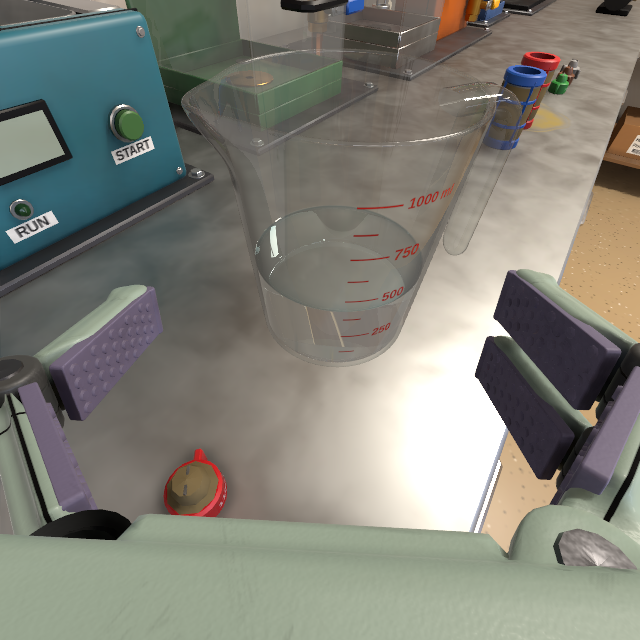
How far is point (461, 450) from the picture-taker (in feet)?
0.647

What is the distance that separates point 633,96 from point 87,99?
10.696 ft

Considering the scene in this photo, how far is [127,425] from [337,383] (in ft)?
0.406

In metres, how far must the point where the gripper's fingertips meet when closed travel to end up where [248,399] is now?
0.107

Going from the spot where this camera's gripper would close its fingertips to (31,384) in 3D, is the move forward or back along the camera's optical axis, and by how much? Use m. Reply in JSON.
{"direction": "back", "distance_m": 0.051}

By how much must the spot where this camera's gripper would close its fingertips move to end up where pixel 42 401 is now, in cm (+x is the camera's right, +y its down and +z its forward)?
(-6.0, 1.8, -5.6)

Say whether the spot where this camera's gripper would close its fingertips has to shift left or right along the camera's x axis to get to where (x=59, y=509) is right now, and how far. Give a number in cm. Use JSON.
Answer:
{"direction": "left", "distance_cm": 4.2}

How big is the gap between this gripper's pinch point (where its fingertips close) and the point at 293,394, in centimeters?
10.0

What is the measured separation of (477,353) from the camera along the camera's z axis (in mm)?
241

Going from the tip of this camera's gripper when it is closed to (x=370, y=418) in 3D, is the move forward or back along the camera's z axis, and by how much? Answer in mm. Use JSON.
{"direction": "forward", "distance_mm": 78}

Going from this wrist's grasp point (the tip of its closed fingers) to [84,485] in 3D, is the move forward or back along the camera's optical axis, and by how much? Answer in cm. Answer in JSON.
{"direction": "back", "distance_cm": 7.0}

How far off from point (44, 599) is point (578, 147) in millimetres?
615

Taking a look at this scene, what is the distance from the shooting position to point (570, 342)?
0.089 metres

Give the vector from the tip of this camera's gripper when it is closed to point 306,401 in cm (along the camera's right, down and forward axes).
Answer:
(-1.0, 5.0, 8.4)

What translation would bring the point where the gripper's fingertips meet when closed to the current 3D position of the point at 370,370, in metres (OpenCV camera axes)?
(0.031, 0.034, 0.100)

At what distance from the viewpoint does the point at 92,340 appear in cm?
9.5

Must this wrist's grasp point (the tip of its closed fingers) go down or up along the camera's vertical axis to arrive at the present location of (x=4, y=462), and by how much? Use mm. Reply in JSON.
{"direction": "down", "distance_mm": 28}

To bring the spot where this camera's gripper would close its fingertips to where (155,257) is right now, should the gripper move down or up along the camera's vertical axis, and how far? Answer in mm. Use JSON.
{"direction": "up", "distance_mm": 51}

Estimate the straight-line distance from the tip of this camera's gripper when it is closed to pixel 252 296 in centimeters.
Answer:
15.1

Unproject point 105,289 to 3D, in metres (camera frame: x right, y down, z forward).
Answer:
(-0.164, -0.023, 0.272)
